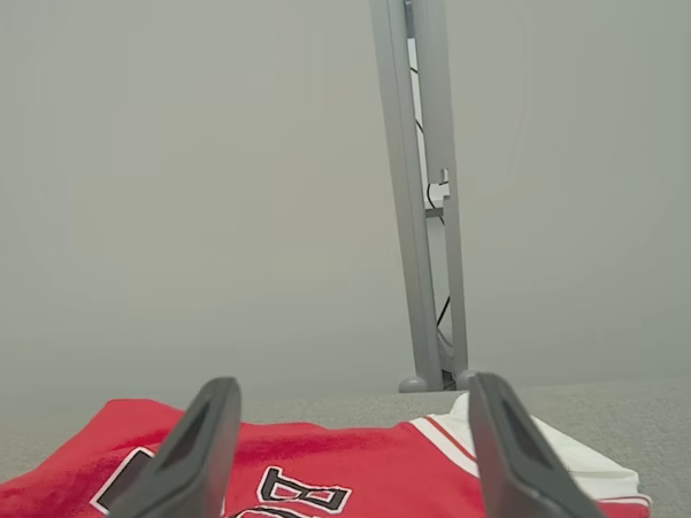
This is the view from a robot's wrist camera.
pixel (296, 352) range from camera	740 mm
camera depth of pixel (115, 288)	752 mm
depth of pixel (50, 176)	727 mm
